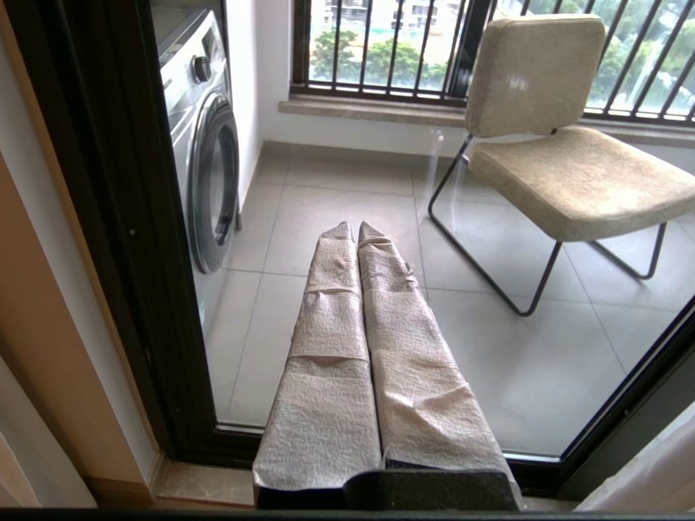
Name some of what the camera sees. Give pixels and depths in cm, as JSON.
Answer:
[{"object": "stone threshold", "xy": [198, 480], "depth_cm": 110.7}]

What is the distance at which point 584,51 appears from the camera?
5.726ft

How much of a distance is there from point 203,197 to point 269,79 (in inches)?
44.58

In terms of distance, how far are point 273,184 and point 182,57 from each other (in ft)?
3.518

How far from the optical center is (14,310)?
65.0 cm

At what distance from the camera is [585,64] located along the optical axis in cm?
178.1

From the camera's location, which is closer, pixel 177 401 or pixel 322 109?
pixel 177 401

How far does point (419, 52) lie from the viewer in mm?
2169

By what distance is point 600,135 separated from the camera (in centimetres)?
188.4

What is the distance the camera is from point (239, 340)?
147.0cm

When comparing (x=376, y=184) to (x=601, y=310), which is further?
(x=376, y=184)

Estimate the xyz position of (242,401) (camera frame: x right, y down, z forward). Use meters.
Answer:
(-0.299, 0.403, 1.321)

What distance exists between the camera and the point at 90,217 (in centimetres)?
63.5

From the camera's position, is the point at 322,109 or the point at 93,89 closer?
the point at 93,89

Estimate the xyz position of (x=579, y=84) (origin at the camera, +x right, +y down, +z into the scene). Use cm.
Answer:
(86.1, -65.4, 182.4)

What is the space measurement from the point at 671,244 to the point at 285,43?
180.2 centimetres

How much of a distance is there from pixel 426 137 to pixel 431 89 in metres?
0.229

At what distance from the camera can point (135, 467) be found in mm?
969
